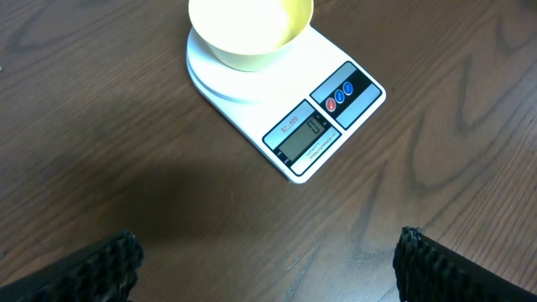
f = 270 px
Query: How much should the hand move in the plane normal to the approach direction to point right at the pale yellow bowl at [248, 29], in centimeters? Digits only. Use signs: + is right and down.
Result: [-2.3, -6.1]
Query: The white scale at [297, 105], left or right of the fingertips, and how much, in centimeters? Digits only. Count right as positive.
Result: 2.9
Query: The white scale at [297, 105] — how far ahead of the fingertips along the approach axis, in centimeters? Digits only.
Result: 21.3
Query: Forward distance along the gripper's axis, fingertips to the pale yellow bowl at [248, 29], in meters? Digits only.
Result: 0.250
